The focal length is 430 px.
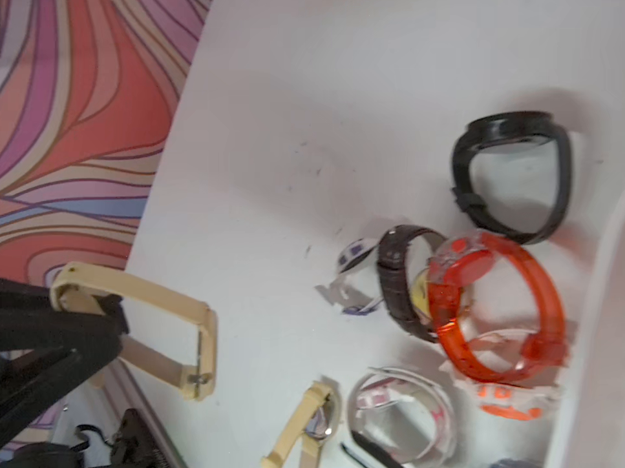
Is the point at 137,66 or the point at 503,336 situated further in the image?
the point at 137,66

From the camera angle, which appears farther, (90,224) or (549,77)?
(90,224)

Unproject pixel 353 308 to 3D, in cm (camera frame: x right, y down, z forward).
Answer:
(3.1, 5.1, 31.1)

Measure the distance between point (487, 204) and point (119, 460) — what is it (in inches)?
17.79

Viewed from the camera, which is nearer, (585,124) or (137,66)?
(585,124)

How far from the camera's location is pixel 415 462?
0.247 m

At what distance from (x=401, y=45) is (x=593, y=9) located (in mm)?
135

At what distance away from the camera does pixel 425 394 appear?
0.809 ft

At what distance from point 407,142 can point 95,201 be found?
0.481 metres

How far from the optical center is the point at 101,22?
585 mm

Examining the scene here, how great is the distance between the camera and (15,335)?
0.555 ft

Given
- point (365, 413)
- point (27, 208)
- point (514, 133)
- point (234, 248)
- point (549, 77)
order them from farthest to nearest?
1. point (27, 208)
2. point (234, 248)
3. point (365, 413)
4. point (549, 77)
5. point (514, 133)

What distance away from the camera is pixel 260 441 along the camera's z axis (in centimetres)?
35.3

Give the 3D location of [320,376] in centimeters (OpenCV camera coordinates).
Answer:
(0.7, 10.2, 32.4)

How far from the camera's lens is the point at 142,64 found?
62.2cm

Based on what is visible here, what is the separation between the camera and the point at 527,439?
0.210 m

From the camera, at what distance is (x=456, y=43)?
1.015ft

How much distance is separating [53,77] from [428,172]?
49.0 centimetres

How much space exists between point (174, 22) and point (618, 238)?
2.007ft

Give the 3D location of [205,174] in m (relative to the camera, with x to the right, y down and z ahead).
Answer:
(-0.117, -0.059, 0.516)

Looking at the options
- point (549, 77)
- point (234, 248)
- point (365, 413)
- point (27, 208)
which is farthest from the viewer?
point (27, 208)

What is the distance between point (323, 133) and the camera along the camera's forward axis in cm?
38.8

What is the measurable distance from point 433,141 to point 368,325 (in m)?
0.128
